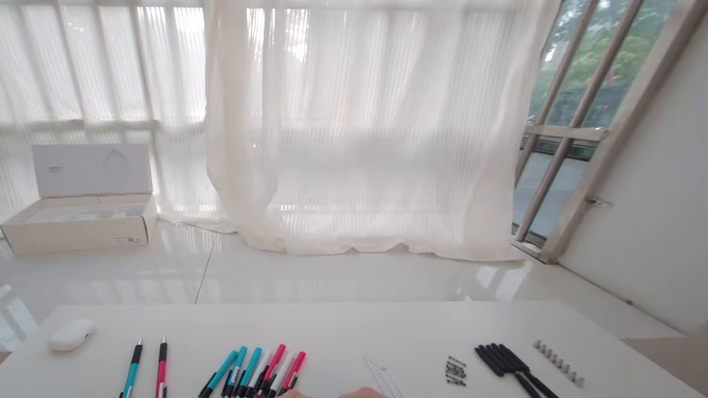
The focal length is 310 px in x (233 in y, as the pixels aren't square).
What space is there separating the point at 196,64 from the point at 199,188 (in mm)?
503

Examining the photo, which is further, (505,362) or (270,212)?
(270,212)

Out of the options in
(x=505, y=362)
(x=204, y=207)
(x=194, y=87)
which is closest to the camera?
(x=505, y=362)

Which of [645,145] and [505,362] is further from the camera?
[645,145]

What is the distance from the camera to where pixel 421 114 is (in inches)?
38.79

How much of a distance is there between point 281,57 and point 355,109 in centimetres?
27.6

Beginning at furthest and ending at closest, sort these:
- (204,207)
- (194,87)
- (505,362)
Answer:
(204,207) > (194,87) > (505,362)

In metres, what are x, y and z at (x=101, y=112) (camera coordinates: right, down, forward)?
(-0.756, -0.353, 0.769)

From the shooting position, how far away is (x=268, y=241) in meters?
0.82

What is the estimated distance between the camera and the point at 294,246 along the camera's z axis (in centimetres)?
86.8

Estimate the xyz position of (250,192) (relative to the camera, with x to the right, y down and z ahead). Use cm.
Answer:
(-29.9, -2.6, 85.3)

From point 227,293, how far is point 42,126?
99.5cm

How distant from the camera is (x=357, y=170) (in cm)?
99.6

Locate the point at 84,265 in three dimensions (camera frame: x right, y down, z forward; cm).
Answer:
(-110.6, 37.5, 104.3)

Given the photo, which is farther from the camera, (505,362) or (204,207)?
(204,207)

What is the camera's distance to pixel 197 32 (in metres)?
0.76

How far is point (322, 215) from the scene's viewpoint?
100.2 cm

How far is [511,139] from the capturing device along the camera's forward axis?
1.04 metres

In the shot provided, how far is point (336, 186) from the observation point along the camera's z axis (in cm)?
100.1

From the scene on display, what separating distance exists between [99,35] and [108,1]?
10.7 centimetres

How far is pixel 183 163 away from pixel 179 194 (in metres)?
0.15

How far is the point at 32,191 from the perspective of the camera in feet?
2.48

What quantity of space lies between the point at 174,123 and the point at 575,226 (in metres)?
1.13
